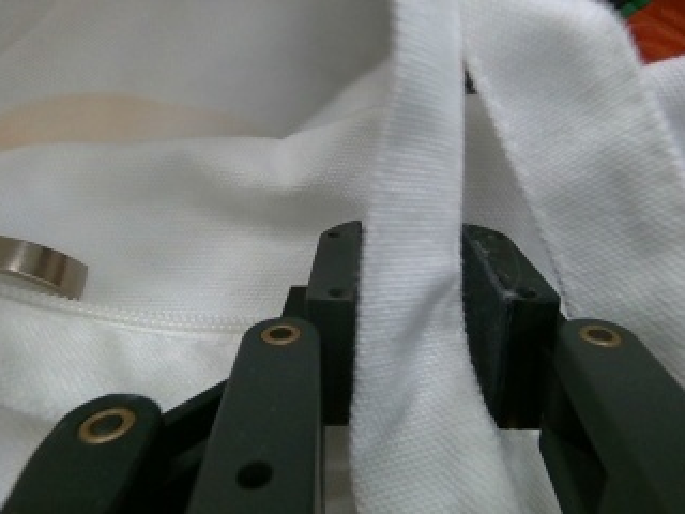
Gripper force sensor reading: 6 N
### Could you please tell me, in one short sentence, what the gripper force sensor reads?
The gripper force sensor reads 6 N.

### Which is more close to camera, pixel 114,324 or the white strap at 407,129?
the white strap at 407,129

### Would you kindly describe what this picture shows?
A black robotic gripper has its jaws on either side of a white fabric strap, with more white woven fabric and a shiny metal object nearby.

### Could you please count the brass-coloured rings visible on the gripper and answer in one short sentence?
There are three brass-coloured rings visible.

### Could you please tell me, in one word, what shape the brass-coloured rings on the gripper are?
Round

